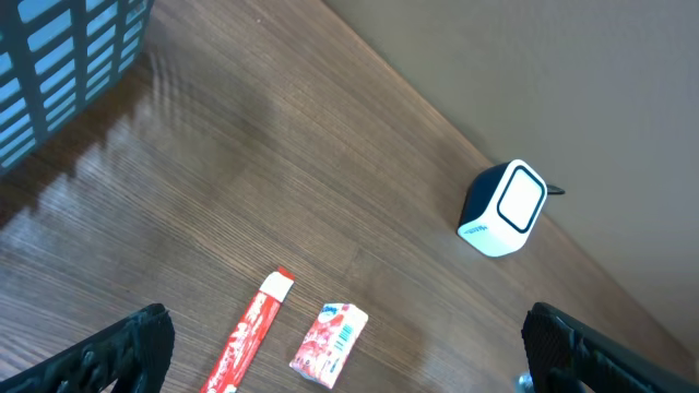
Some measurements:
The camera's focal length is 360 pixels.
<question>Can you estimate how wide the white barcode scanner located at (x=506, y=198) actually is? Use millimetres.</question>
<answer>Around 99 millimetres.</answer>
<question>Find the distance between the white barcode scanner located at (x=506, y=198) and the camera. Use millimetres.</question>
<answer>Around 491 millimetres.</answer>
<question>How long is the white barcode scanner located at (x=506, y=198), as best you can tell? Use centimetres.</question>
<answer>Around 14.2 centimetres.</answer>
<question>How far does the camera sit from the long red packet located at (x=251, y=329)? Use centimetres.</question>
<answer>Around 33.2 centimetres.</answer>
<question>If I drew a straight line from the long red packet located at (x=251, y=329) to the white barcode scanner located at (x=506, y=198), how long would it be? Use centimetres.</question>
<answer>Around 36.9 centimetres.</answer>
